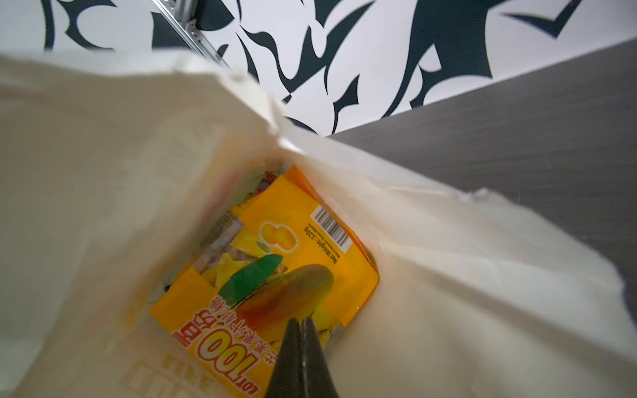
(1) Find the depth of the point at (232, 302).
Solution: 6.5 inches
(2) Depth to the point at (320, 230), please.
Solution: 7.4 inches
(3) How far off is the point at (232, 302) from the point at (315, 49)?
Solution: 17.8 inches
(4) How far from the camera would you say the point at (315, 49) is?
Solution: 17.3 inches
(5) How far do you reckon the point at (93, 40) is from the point at (320, 230)?
Solution: 25.7 inches
(6) Tell me if the point at (135, 37) is farther away than the point at (332, 282). (yes/no)
Solution: yes
(7) Could you tell me how far apart the point at (548, 87) and the point at (332, 282) really are?
Solution: 11.7 inches
